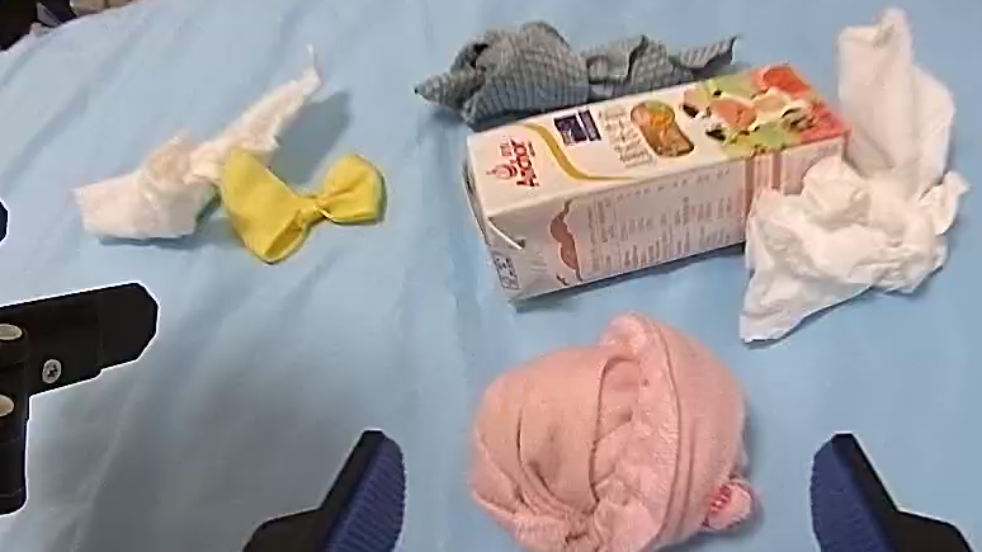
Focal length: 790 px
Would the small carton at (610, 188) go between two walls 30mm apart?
no
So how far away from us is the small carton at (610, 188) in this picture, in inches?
9.3in
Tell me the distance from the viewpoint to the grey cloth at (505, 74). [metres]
0.297m
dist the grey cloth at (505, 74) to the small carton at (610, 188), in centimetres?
8.9cm
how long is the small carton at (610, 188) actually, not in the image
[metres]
0.121m
